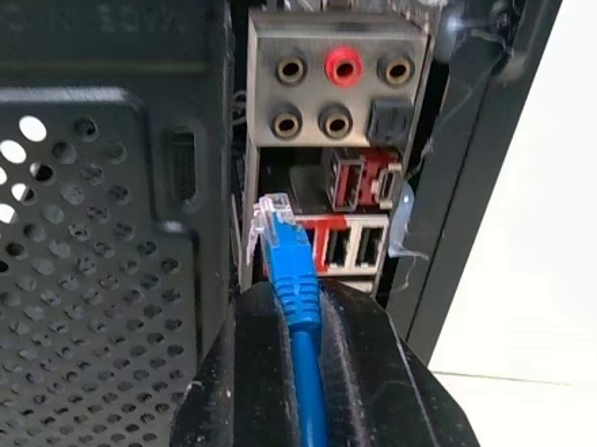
the spot at (57, 176) distance to camera (centimeters): 11.5
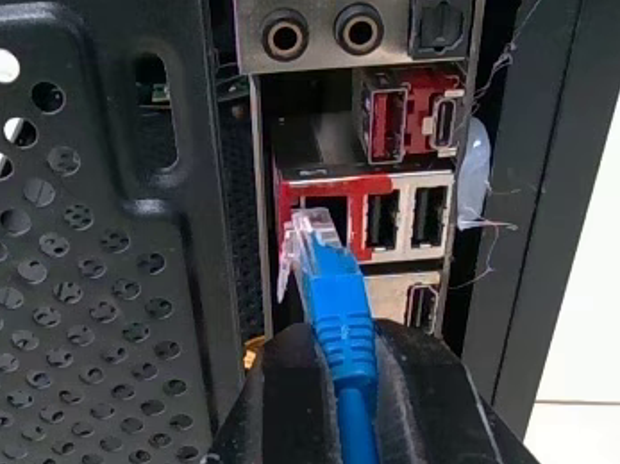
the red connector block near (395, 220) distance to camera (centimeters): 13.4
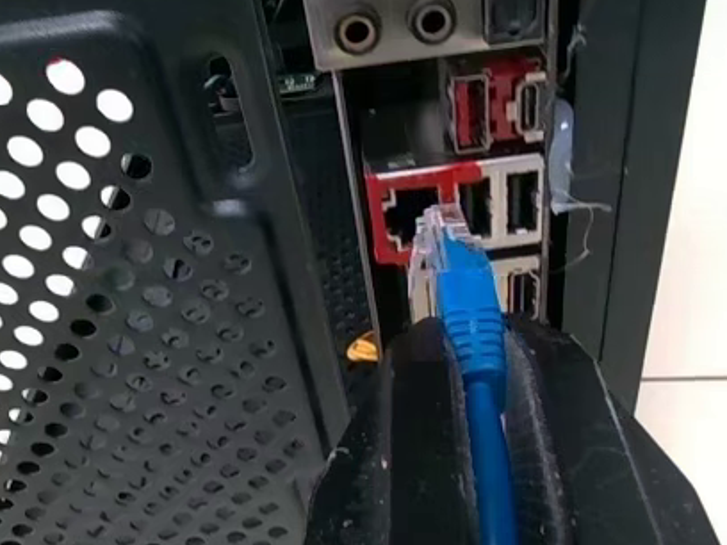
the port near (403, 221) distance to camera (centimeters): 12.9
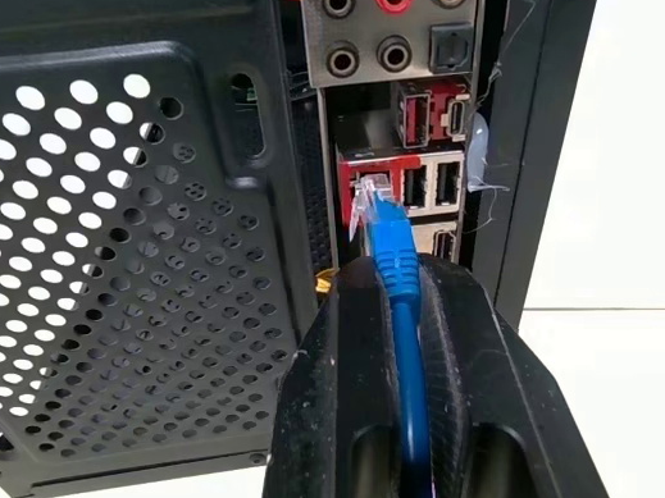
the red-framed port near (365, 176) distance to camera (centimeters): 12.8
